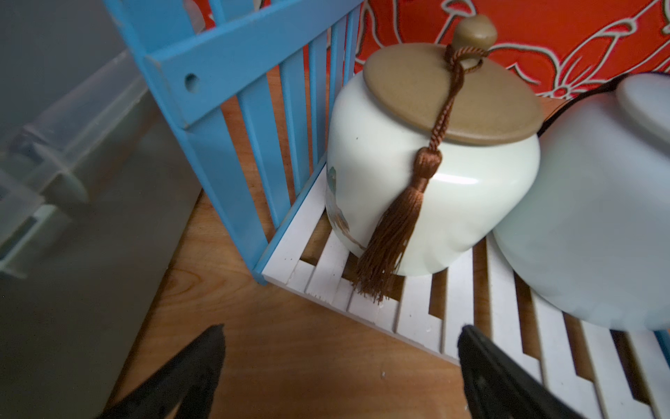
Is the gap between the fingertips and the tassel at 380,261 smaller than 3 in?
yes
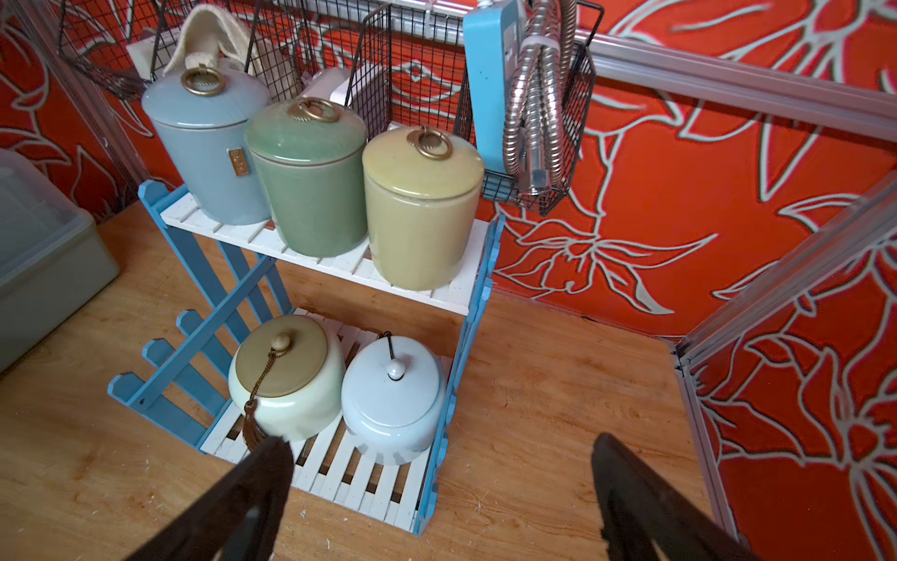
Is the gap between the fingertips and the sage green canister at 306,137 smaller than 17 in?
yes
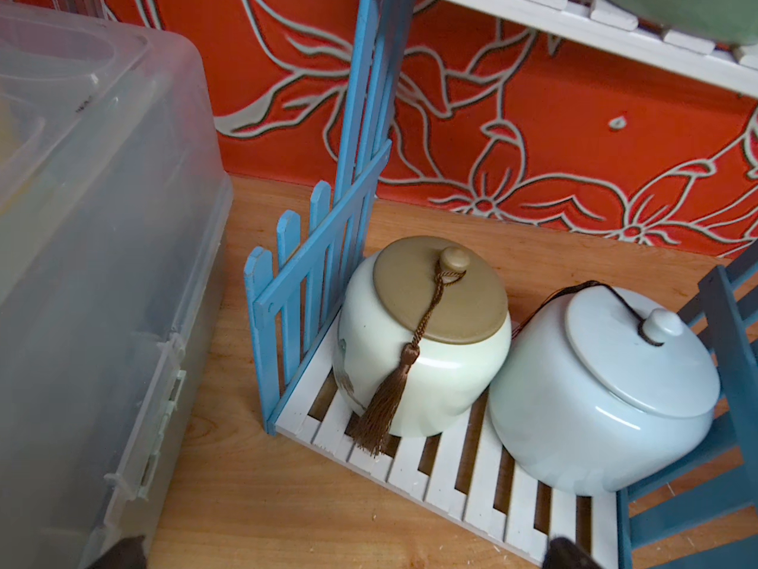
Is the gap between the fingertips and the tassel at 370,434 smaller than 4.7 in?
no
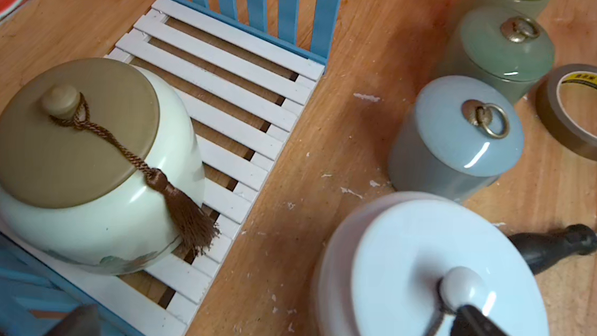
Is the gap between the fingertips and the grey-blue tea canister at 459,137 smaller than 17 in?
yes
